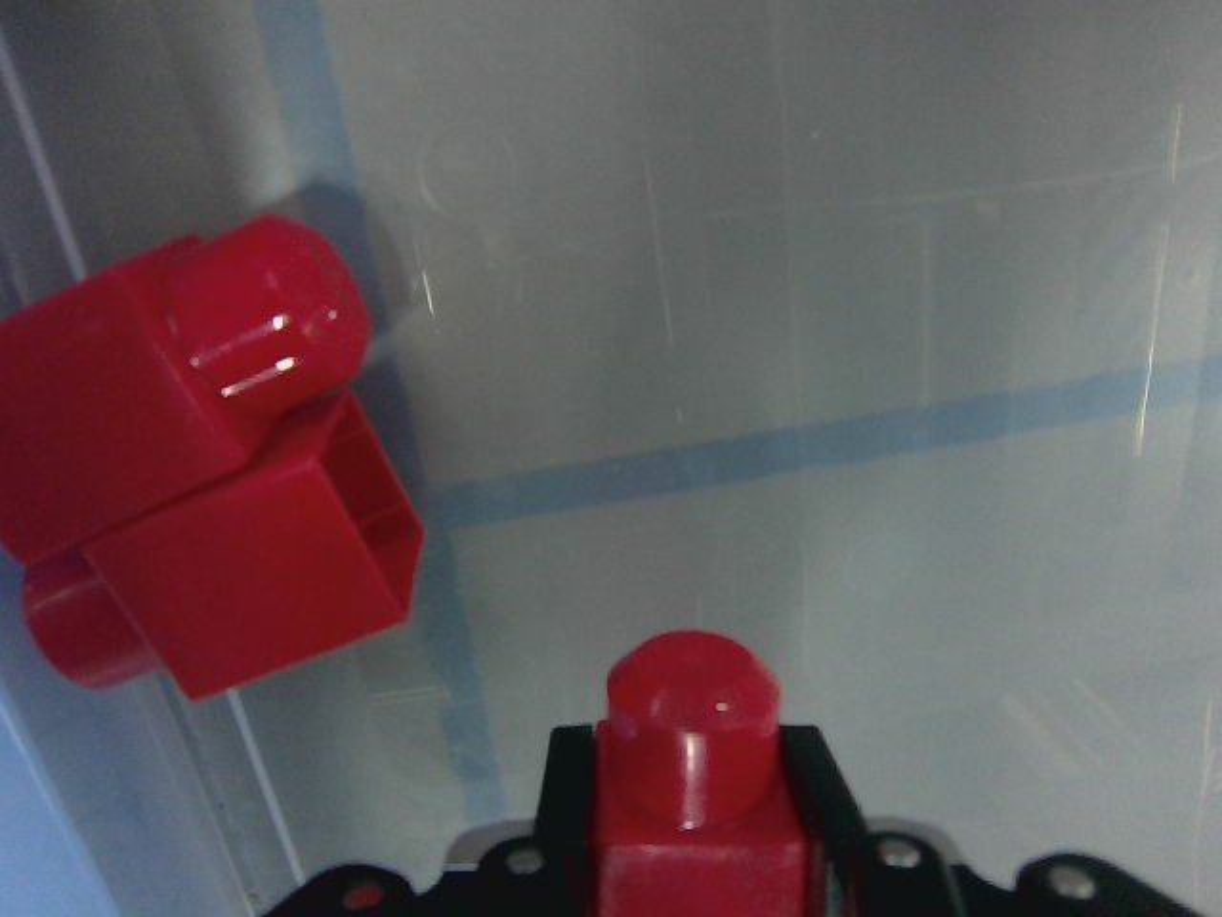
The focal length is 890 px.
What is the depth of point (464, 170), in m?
0.149
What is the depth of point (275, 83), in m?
0.140
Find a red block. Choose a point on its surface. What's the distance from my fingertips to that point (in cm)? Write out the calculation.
Where the fingertips would meet: at (684, 779), depth ≈ 16.0 cm
Red block: at (697, 831), depth ≈ 12.3 cm
Ahead = object depth - fingertip depth = 12.3 - 16.0 = -3.7 cm
Right of the fingertips ≈ -0.1 cm
Down from the fingertips ≈ -0.6 cm
Total distance = √(ahead² + right² + down²) = √((-3.7)² + (-0.1)² + (-0.6)²) = 3.7 cm
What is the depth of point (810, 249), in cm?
16.3
